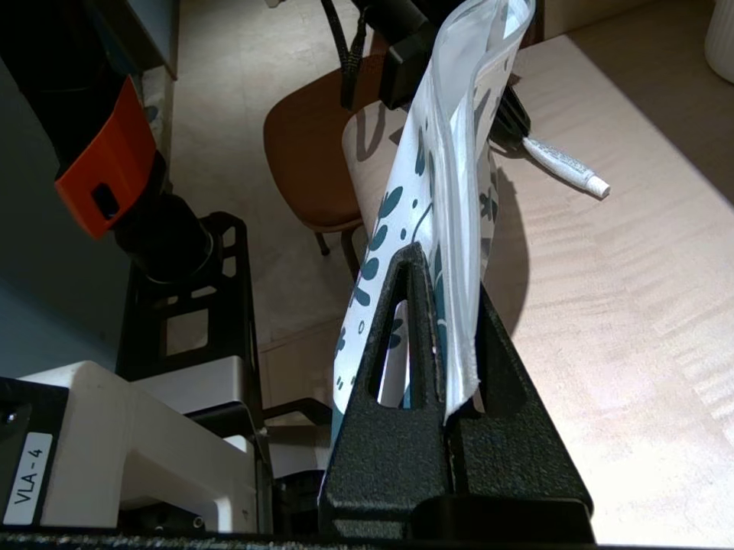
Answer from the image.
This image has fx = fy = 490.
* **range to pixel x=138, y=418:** 31.9 centimeters
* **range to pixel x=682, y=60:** 36.8 centimeters
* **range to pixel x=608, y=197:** 31.6 centimeters
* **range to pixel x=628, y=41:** 39.7 centimeters
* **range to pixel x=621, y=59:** 38.8 centimeters
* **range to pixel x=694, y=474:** 21.5 centimeters
